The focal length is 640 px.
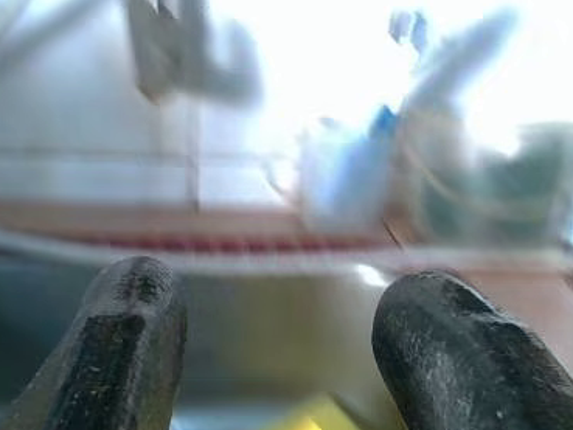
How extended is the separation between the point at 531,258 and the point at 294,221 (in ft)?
0.552

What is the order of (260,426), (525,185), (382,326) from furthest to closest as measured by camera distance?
(260,426) > (525,185) > (382,326)

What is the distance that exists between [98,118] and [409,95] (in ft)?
0.786

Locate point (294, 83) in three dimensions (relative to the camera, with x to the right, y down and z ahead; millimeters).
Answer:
(5, -100, 482)

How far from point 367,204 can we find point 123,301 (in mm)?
382

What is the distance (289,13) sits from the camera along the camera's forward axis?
1.519 ft

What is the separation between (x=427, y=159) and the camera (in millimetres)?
418

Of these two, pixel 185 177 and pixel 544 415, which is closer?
pixel 544 415

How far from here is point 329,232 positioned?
461 mm

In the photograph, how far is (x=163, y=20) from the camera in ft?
1.353

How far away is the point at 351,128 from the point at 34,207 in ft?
0.808

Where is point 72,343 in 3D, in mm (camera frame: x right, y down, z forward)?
(-25, 15, 70)

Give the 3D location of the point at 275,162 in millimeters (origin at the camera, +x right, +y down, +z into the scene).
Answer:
(-9, -42, 502)

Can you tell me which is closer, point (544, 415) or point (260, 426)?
point (544, 415)

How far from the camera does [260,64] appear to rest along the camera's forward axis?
1.553 feet

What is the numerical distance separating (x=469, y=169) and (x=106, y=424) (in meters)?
0.374

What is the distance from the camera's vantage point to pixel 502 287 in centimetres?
40.9

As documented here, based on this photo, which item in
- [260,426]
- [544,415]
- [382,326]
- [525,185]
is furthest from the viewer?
[260,426]

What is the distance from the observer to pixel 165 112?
476mm

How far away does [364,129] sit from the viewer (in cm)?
43.2

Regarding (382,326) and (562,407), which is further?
(382,326)

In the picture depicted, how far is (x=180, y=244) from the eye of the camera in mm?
434

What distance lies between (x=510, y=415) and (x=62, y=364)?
0.157 ft
